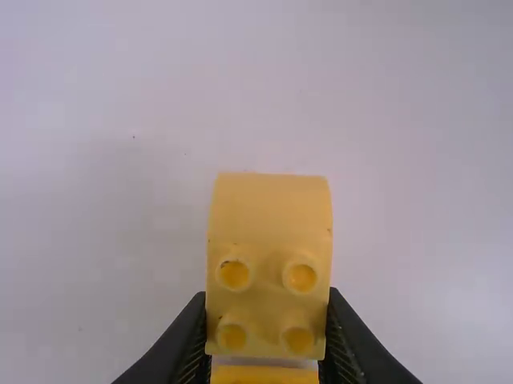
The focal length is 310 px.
| depth reading for the studded yellow block near (269, 223) | 7.5 cm |
| length (the studded yellow block near (269, 223)) | 4.6 cm |
| width of the studded yellow block near (269, 223) | 3.0 cm |
